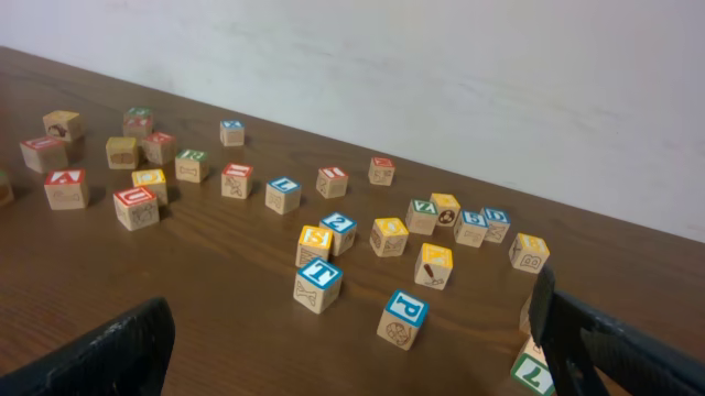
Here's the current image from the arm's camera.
The lateral shift required before the jaws line up with the pale block at pixel (320, 275) is 1.0 inches left.
The distance from the camera to the cube at pixel (136, 199) comes out to 13.6 inches.
The approach-axis offset between the TCP and the pale block at pixel (320, 275) is 6.9 inches.
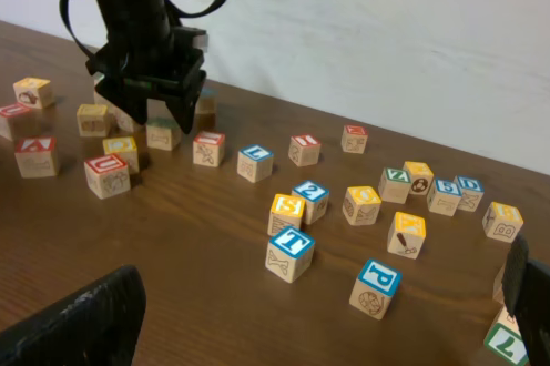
The lateral shift required before the jaws line up with the pale block at pixel (503, 222) is 8.0 inches right.
The distance from the camera to the cube at pixel (292, 244) comes out to 11.9 inches.
The approach-axis offset between the TCP and the pale block at pixel (503, 222) is 10.6 inches.
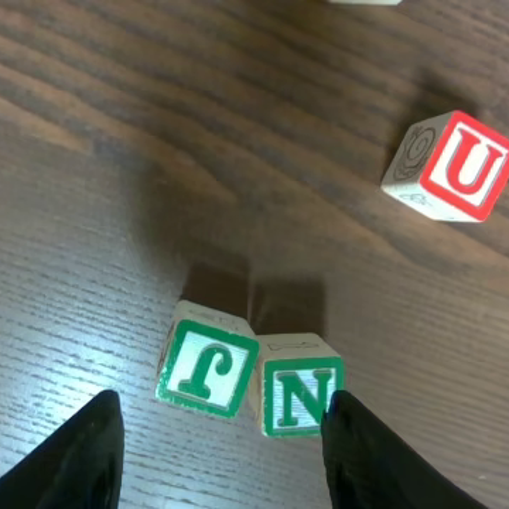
The lateral shift required before the jaws line up with the block at pixel (450, 170) is 3.2 inches right.
The distance from the camera to the block at pixel (450, 170) comes out to 6.3 inches.
The approach-axis offset between the TCP and the cube at pixel (208, 358) is 2.2 inches.
